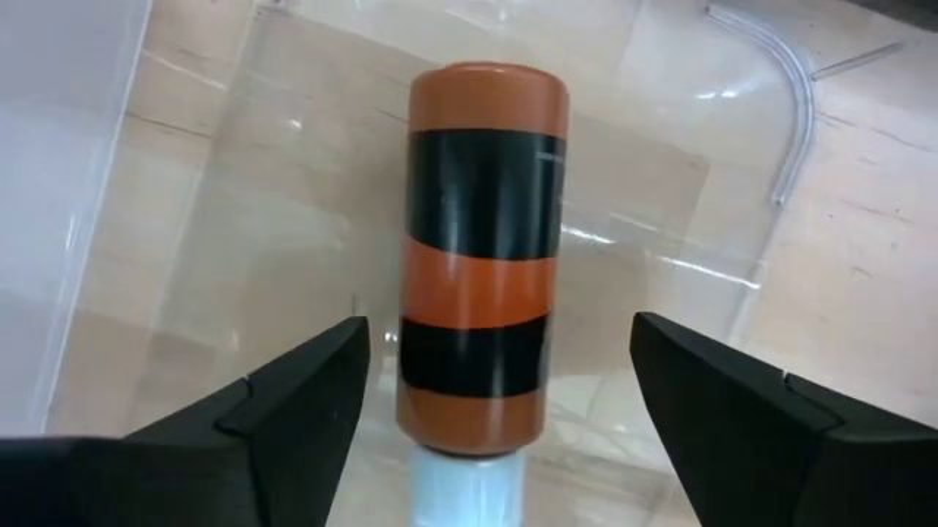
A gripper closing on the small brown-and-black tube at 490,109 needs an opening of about 3.0 cm.
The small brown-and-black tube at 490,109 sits 8.8 cm from the camera.
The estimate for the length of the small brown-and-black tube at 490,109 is 7.4 cm.
